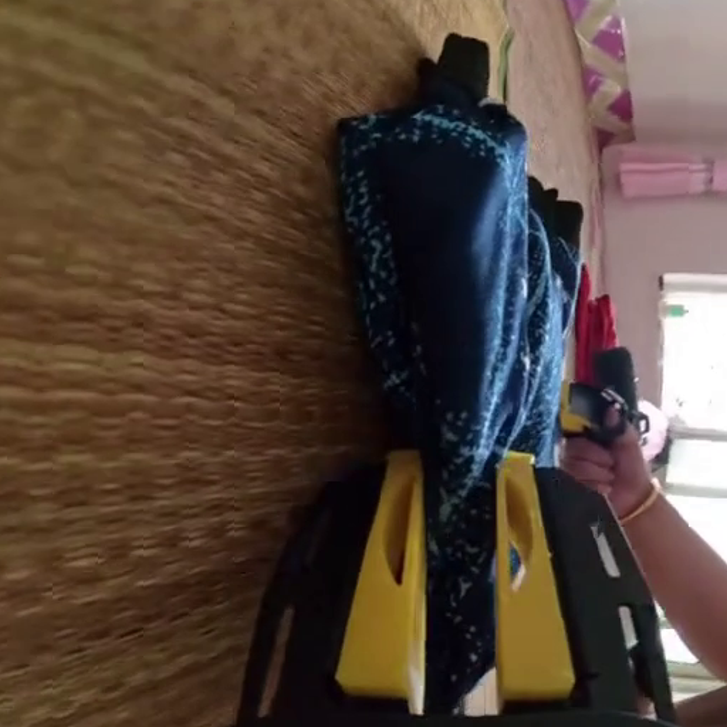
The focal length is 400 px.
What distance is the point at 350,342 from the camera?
0.12m

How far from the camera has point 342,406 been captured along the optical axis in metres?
0.12

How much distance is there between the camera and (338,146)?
115 millimetres

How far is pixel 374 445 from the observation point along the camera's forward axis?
0.13 meters

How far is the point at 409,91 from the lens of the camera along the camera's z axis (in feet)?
0.48

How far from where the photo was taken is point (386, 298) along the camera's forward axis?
0.375ft

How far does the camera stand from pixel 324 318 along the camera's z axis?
0.370ft

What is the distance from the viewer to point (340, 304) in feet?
0.39
